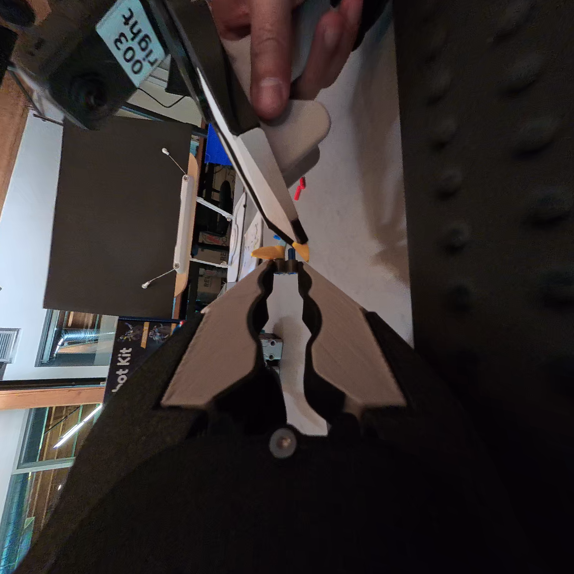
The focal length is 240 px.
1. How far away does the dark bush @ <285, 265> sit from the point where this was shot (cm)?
14.1 centimetres
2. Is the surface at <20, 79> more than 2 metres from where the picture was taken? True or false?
true
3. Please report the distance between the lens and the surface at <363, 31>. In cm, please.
16.9 centimetres
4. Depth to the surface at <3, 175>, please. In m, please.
3.049 metres
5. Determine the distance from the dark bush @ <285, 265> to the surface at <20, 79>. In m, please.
5.207 metres
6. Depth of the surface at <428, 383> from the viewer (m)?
0.068 metres
